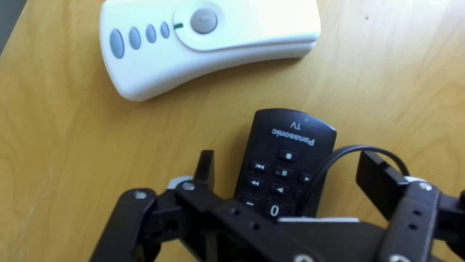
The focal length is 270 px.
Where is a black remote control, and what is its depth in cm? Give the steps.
Pixel: (291, 138)
Edges: (245, 154), (313, 172)
Apparent size = √((313 − 245)² + (172 − 154)²) = 70 px
Real size ≈ 4.1 cm
Depth = focal length × real size ÷ apparent size = 270 × 4.1 ÷ 70 = 15.8 cm
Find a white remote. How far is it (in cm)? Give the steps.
Pixel: (172, 40)
Edges: (101, 50), (310, 50)
Apparent size = 310 − 101 = 209 px
Real size ≈ 12.4 cm
Depth = focal length × real size ÷ apparent size = 270 × 12.4 ÷ 209 = 16.0 cm
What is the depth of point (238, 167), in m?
0.180
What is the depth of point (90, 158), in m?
0.181
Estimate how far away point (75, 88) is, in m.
0.183
